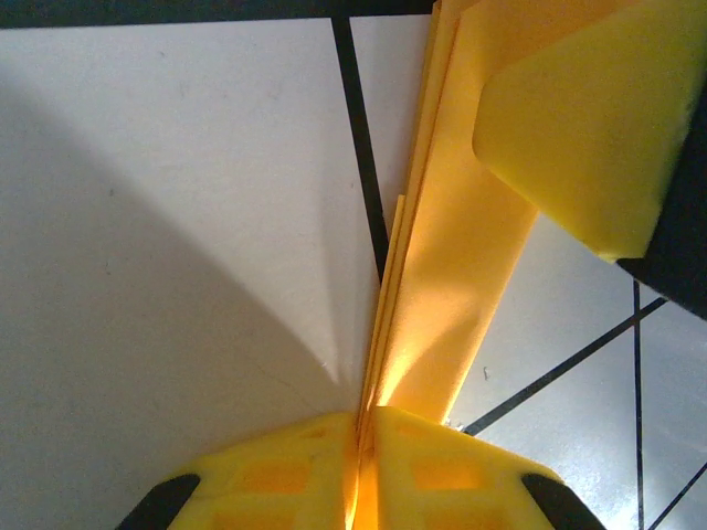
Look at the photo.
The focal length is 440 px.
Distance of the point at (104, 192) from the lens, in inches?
roughly 2.5 inches
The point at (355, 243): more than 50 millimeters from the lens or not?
yes
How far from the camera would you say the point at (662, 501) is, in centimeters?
roughly 18.5 centimeters
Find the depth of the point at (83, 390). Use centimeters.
roughly 6.5 centimeters
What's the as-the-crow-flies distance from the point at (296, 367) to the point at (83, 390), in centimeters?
roughly 3.5 centimeters
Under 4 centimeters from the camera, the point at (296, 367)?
no
